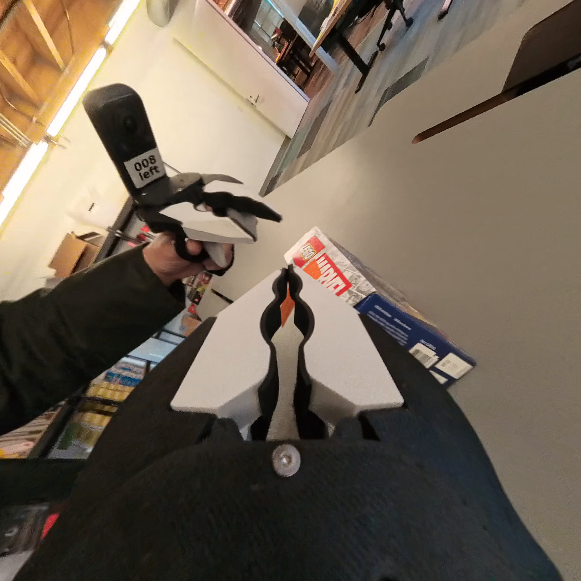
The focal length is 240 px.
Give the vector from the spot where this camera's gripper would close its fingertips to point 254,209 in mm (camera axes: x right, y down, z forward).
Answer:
(-31, -59, 66)

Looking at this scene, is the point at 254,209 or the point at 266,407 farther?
the point at 254,209

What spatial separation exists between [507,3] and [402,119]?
204.9cm

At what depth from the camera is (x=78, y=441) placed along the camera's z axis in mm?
2063

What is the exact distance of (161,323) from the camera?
0.33 m

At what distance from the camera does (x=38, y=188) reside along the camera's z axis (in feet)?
11.18

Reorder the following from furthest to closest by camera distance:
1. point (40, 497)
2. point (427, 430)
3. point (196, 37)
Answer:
point (196, 37) > point (40, 497) > point (427, 430)

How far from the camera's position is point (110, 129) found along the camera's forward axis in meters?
0.21

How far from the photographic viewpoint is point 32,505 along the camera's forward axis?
0.27 meters

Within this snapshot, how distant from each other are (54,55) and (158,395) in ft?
17.13

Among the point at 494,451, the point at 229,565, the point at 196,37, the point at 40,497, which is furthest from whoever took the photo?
the point at 196,37

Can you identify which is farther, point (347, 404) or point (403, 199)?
point (403, 199)

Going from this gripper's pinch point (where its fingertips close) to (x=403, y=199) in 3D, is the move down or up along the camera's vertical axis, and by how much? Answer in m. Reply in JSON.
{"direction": "up", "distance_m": 0.121}

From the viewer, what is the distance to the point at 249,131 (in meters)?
4.57

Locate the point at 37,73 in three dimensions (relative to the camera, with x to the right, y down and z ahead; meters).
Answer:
(-3.363, -2.888, 3.242)

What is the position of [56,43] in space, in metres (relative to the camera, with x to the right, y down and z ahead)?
(-3.146, -3.321, 3.276)

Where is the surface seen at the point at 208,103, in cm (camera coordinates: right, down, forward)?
(-141.9, -321.0, 419.4)

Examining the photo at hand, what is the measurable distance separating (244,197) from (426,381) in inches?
7.86

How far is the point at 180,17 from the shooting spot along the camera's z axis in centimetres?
382.8

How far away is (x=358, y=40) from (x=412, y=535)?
5.56m

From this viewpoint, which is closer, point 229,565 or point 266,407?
point 229,565

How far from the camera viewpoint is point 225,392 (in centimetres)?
6.8

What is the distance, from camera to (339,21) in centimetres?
247.6

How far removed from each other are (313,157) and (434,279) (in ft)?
11.41

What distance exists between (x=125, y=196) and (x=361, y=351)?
456.7 cm

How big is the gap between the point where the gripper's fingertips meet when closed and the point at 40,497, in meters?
0.40

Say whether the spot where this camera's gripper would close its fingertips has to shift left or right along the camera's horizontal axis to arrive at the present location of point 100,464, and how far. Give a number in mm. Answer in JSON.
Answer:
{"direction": "left", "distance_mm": 40}
